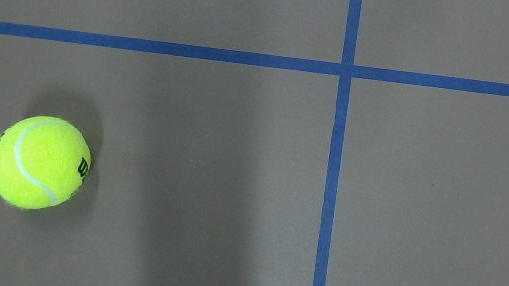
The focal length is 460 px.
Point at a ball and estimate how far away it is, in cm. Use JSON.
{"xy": [39, 160], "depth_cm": 32.0}
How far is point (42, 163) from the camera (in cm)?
32.1
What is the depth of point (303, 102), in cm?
38.0
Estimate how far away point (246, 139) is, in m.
0.381
